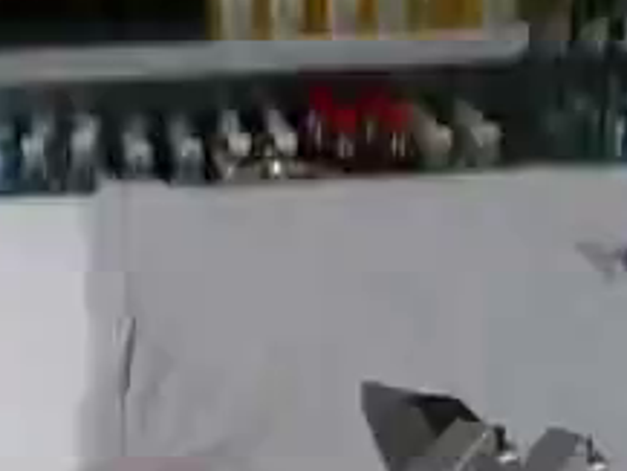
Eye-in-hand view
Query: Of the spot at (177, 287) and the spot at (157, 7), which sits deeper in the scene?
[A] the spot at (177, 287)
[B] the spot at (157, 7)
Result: B
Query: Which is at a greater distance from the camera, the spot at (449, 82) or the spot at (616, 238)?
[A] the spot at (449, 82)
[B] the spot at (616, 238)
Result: A
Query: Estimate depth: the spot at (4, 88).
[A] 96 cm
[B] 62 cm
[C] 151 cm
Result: C
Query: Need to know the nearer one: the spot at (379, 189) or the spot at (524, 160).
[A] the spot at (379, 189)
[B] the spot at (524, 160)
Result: A
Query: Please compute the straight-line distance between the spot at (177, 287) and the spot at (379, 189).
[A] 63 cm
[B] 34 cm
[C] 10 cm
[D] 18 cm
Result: D
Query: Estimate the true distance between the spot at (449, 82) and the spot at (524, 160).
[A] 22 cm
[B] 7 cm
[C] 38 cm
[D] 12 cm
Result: A
